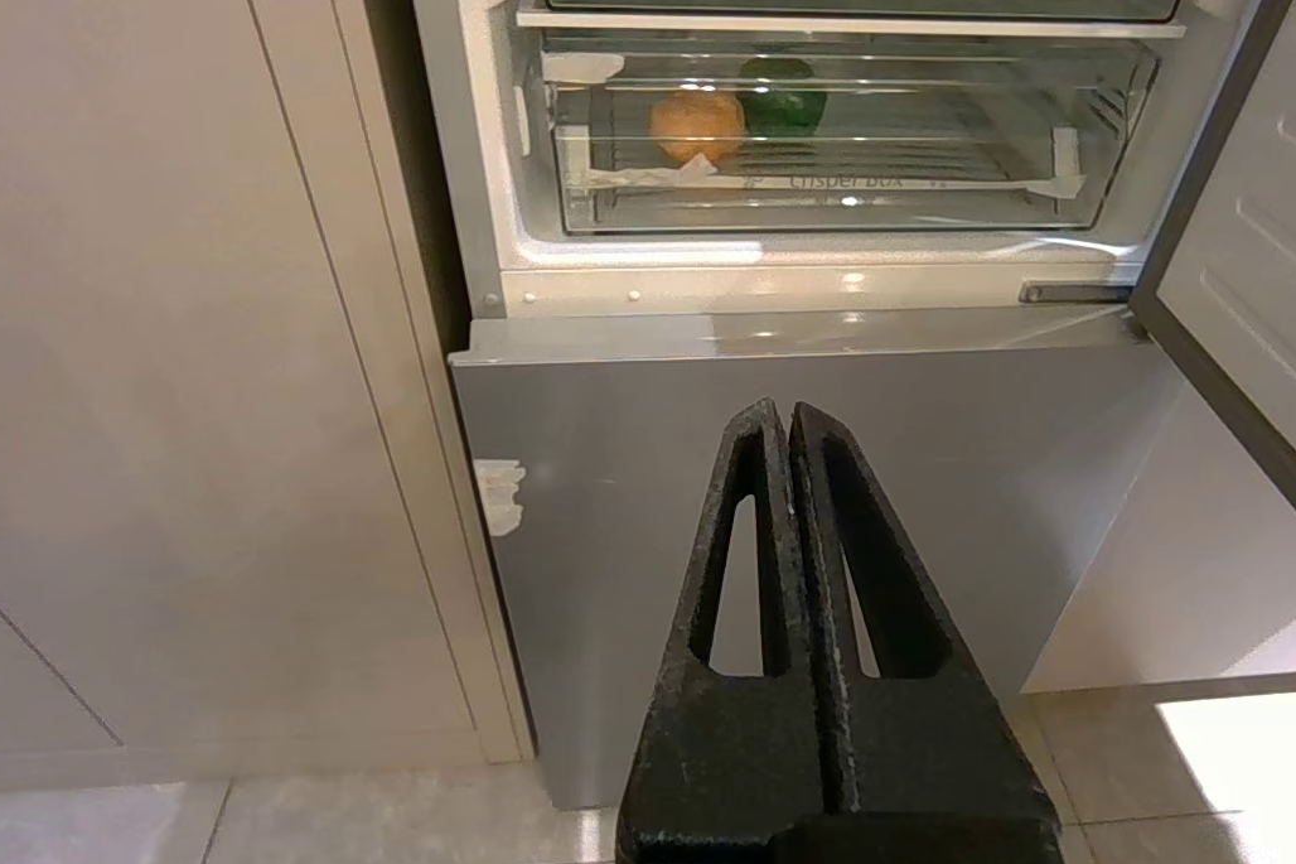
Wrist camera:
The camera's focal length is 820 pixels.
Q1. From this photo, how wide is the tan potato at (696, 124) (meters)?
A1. About 0.048 m

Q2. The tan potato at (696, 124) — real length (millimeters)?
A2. About 73 mm

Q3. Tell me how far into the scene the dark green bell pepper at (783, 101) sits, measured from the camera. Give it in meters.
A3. About 0.615 m

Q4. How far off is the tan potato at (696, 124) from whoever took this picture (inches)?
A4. About 24.2 in

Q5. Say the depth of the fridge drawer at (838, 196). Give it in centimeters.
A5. About 66.9 cm

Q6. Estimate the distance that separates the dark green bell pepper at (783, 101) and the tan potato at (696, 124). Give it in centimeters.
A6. About 6.8 cm

